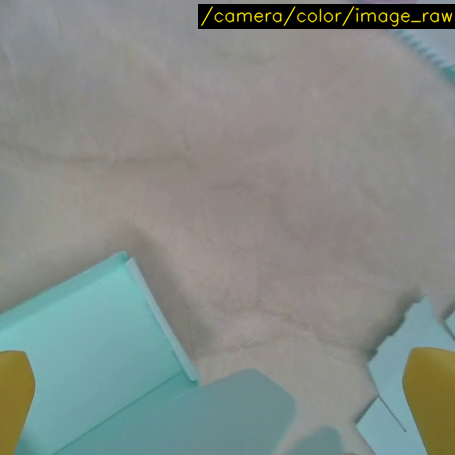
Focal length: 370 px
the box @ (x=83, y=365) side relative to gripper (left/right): left
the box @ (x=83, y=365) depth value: 0.282 meters
